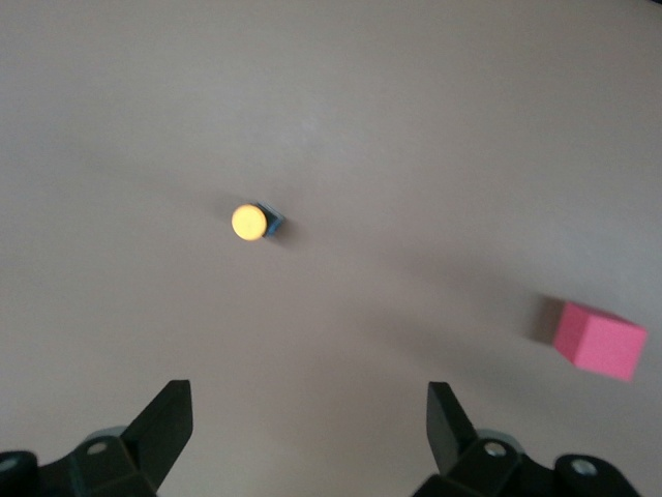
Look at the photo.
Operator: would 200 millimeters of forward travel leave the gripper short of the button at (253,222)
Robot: Yes.
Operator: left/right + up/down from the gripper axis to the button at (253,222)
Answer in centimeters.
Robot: Left 7.8 centimeters; up 7.2 centimeters.
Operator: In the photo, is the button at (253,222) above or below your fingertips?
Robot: Above.
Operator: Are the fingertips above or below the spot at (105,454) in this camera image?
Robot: Above.
